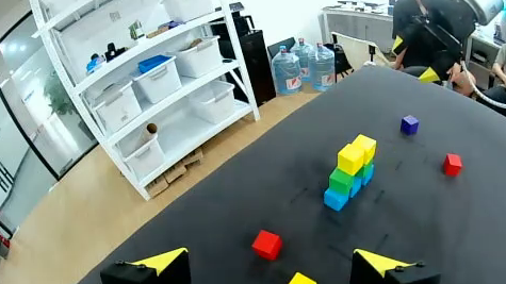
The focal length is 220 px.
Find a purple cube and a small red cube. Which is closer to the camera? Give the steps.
Purple cube: pixel (409, 123), depth ≈ 41.7 cm
Small red cube: pixel (266, 245), depth ≈ 30.4 cm
Comparison: 30.4 < 41.7
Closer to the camera: small red cube
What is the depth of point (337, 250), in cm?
30.5
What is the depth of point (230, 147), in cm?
171.2
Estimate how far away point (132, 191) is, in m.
1.58
